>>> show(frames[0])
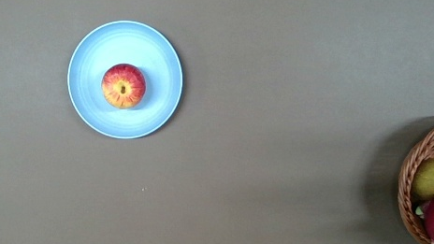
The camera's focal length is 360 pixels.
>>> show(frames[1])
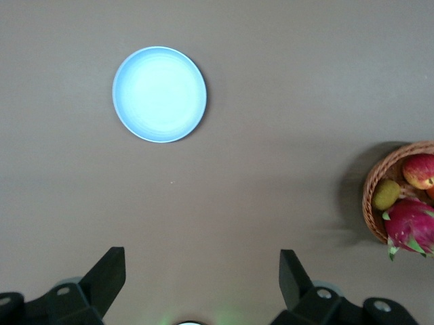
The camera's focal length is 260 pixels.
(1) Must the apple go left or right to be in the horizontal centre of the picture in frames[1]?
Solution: left
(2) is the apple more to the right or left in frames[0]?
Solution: left
